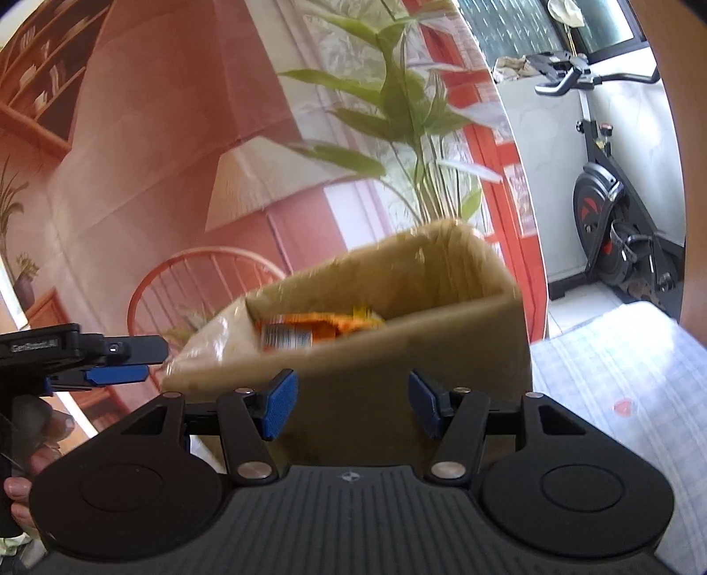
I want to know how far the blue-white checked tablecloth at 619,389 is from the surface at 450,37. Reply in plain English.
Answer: They're about 633 millimetres apart.
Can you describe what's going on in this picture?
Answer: An open cardboard box with some packaged items inside sits in front of a black gripper with blue parts. Behind it is a colourful backdrop showing a plant, a lamp and a chair, and an exercise bike stands on a tiled floor to the right. A hand is holding a black and blue device at the left edge.
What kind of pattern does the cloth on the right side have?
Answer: It has a pale blue and white check pattern, with a small pinkish-red spot on it.
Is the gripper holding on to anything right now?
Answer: No, its jaws are apart with nothing clearly gripped between them, though the box is just beyond.
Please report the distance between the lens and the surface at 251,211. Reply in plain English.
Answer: 544 millimetres, roughly.
